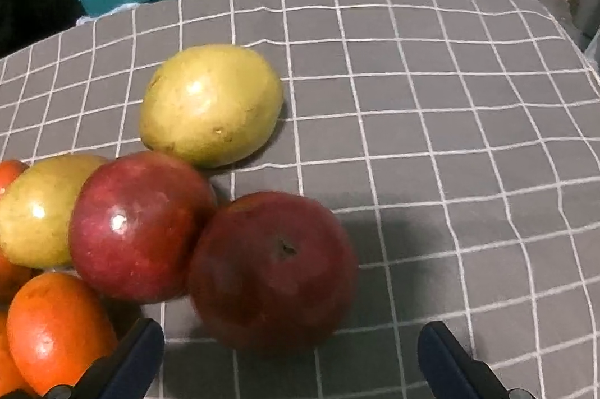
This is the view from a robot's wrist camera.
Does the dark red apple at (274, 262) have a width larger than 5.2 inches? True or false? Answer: False.
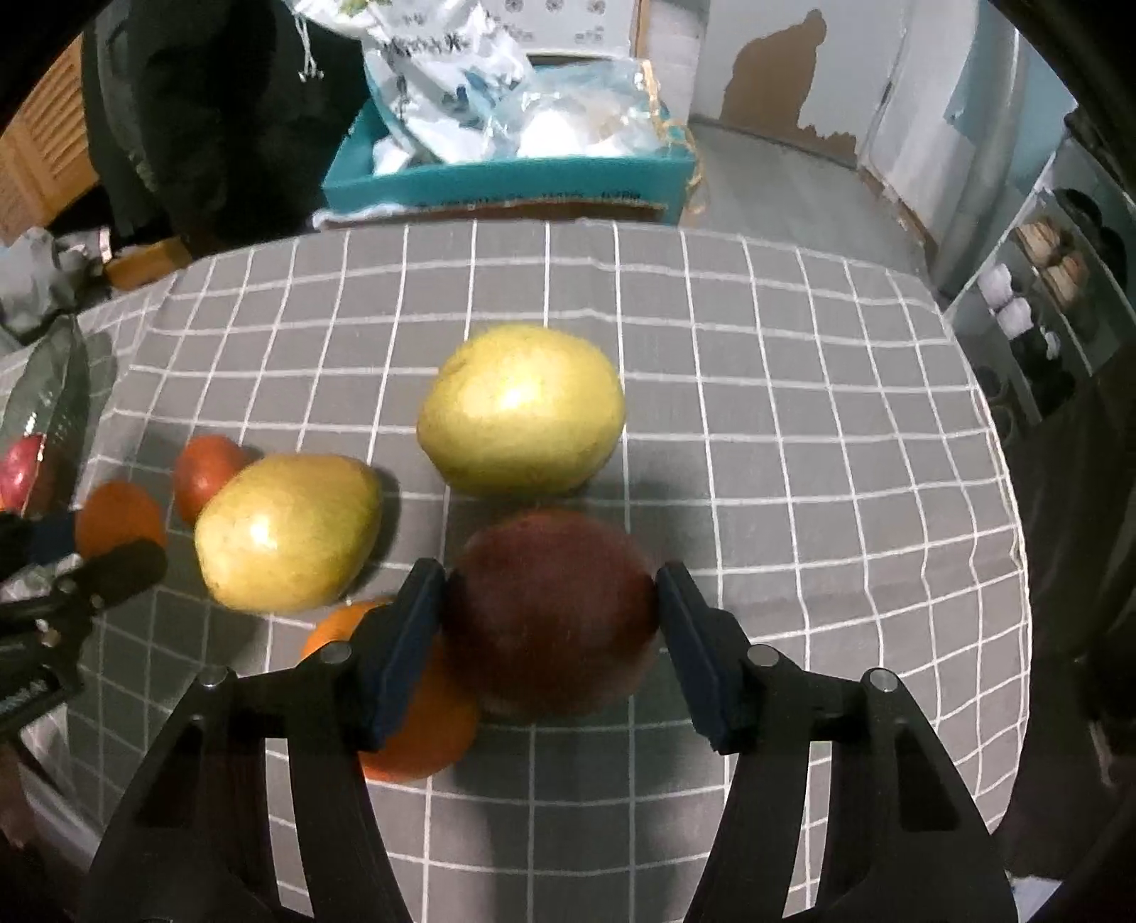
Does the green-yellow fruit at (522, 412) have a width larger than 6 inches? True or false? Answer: False.
